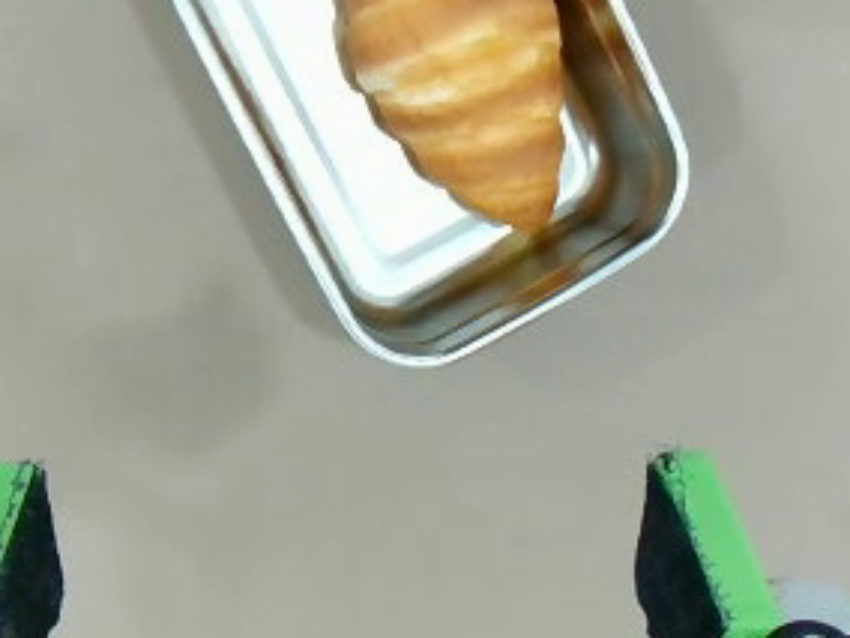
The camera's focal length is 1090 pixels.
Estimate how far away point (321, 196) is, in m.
0.37
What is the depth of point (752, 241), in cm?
40.4
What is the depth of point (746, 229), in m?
0.40
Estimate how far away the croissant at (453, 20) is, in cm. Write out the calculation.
Real span ≈ 7.0 cm
Endpoints: (342, 20), (558, 20)
Span in pixels = 558 - 342 = 216 px
Distance from the camera = focal length * real span / span in pixels = 1090 * 7.0 / 216 = 35.3 cm
